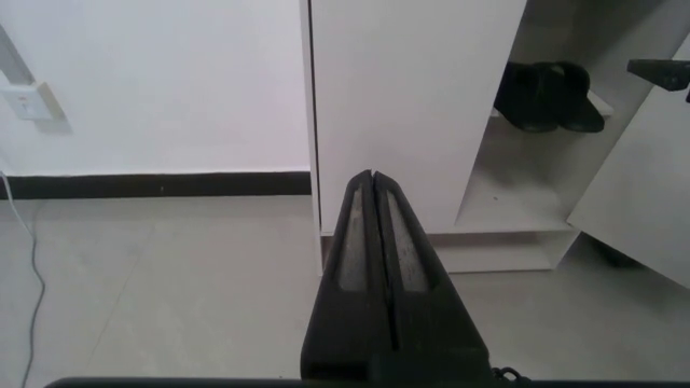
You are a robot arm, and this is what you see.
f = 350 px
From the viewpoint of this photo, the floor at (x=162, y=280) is 75.9 cm away.
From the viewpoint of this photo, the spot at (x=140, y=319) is 69.9 cm away.
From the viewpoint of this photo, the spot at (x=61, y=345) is 66.3 cm away.
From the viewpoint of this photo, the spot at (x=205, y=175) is 88.3 cm away.
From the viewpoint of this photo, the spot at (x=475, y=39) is 43.7 cm away.
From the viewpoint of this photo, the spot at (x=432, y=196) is 61.8 cm away.
